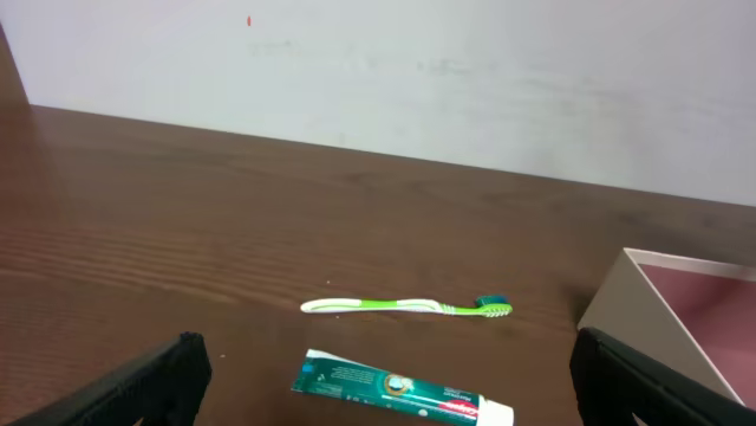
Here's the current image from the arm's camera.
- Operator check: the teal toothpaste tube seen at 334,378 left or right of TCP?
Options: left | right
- left
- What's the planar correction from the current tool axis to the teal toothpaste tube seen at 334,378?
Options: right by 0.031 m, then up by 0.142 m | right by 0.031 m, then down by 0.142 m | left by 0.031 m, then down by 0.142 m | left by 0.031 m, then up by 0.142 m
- left by 0.031 m, then down by 0.142 m
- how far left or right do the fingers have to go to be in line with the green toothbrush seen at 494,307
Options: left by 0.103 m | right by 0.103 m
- right by 0.103 m
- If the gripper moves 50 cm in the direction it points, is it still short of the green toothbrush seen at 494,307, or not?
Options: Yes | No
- No
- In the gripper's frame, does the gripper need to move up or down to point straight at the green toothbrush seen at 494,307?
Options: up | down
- down
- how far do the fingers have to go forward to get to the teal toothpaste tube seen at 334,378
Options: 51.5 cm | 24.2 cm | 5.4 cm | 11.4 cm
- 11.4 cm
